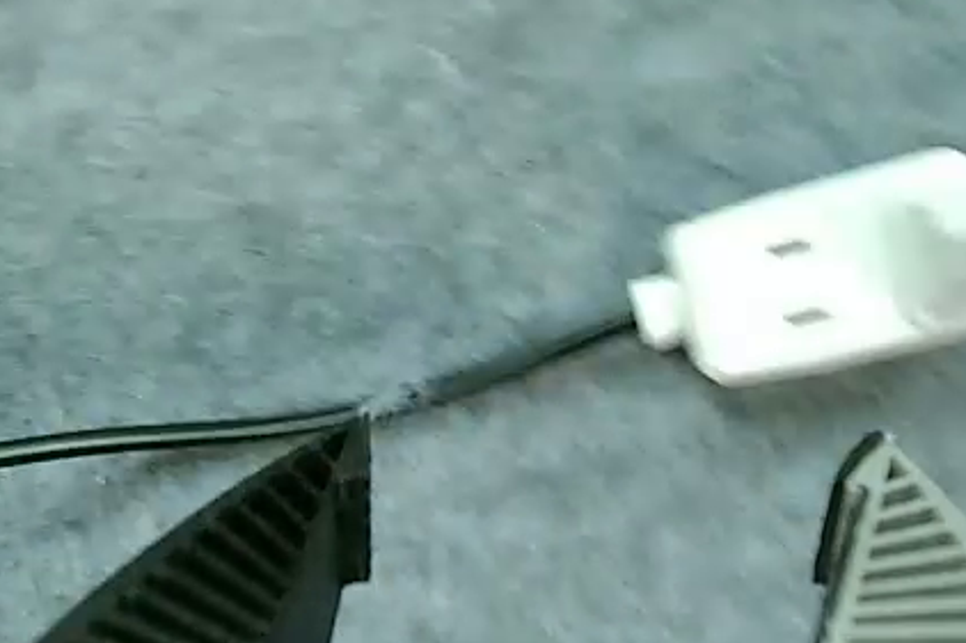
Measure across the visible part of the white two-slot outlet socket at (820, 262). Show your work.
Physical span ≈ 3.0 cm
Edges: (801, 188), (847, 365)
Span in pixels = √((847 - 801)² + (365 - 188)²) = 183 px
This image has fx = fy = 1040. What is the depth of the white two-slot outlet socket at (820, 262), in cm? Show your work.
Distance from the camera = focal length · physical span / span in pixels = 1040 · 3.0 / 183 = 17.0 cm
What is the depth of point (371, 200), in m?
0.19
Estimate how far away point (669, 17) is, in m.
0.18
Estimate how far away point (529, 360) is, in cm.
19.5
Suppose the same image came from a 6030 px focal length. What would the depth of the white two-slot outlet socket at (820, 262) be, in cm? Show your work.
Distance from the camera = focal length · physical span / span in pixels = 6030 · 3.0 / 183 = 98.9 cm
